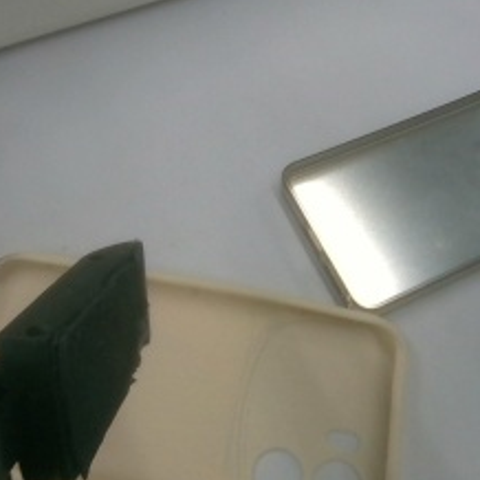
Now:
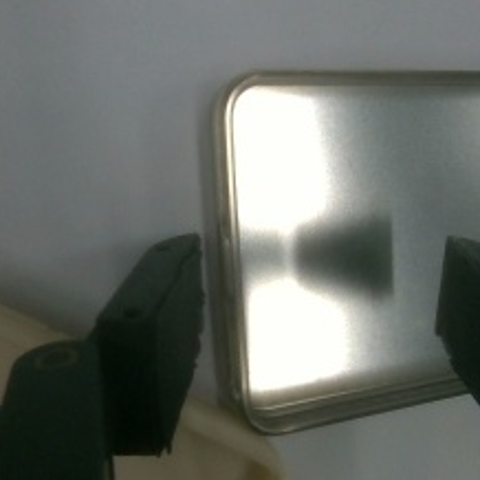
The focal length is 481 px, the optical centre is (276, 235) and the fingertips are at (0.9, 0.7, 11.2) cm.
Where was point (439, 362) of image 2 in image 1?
[459, 259]
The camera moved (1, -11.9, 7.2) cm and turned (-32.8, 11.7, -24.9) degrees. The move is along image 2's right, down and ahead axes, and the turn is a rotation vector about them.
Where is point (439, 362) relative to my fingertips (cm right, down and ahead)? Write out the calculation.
Match in image 1: (459, 259)
Lens distortion: small
Without the rotation = (459, 259) rotated by (32.8, -11.7, 24.9) degrees = (400, 37)
Disparity in y = 37 - 362 = -325 px
Pixels from centre = 37 - 235 = -198 px
Depth = (focal length * move down - pixels from centre * move ahead) / disparity = (481 * (-11.9) - (-198) * 7.2) / (-325) = (-5723.9 - (-1425.6)) / (-325) = -4298.3 / (-325) = 13.2 cm
Right of the camera = (x - centre x) * depth / focal length = (439 - 276) * 13.2 / 481 = 4.5 cm
Down from the camera = (y - centre y) * depth / focal length = (362 - 235) * 13.2 / 481 = 3.5 cm
From the fingertips = (right, down, depth) - fingertips = (4.5, 3.5, 13.2) - (0.9, 0.7, 11.2) = (3.6, 2.8, 2.0) cm
Would closing now pinch that exact spot? no
